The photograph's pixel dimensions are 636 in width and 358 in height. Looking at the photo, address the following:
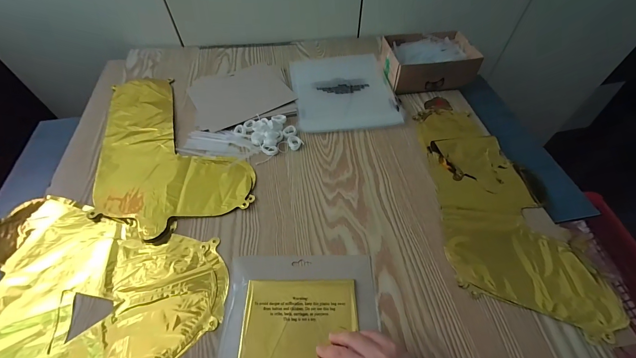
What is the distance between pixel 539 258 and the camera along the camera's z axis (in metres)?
0.403

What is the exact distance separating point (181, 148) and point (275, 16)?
0.442m

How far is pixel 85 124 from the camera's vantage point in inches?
22.29

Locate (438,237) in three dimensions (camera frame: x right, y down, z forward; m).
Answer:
(0.183, 0.088, 0.430)

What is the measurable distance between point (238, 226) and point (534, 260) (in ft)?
1.424

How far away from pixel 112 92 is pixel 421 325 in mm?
745

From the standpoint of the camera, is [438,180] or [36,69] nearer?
[438,180]

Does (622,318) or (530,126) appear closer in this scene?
(622,318)

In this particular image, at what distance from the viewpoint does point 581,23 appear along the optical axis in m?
0.980

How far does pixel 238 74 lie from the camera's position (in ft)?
2.210

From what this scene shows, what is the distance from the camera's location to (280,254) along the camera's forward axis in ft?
1.351

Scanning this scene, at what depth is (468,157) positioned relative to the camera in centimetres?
51.1

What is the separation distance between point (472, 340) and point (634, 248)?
2.314 ft

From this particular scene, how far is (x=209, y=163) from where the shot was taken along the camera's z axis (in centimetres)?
51.3

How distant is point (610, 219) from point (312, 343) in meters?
0.887

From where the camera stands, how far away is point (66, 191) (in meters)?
0.490

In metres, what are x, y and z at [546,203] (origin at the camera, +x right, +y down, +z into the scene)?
(0.419, 0.045, 0.519)

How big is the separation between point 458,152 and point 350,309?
34.0 cm

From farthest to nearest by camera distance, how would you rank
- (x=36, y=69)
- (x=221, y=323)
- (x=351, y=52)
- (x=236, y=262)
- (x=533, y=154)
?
1. (x=36, y=69)
2. (x=351, y=52)
3. (x=533, y=154)
4. (x=236, y=262)
5. (x=221, y=323)

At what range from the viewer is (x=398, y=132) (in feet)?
1.840

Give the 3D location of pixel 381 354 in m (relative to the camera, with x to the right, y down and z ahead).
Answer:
(0.064, 0.176, 0.284)

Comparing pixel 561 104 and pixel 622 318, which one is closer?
pixel 622 318

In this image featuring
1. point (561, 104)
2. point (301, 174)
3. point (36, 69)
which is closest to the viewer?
point (301, 174)
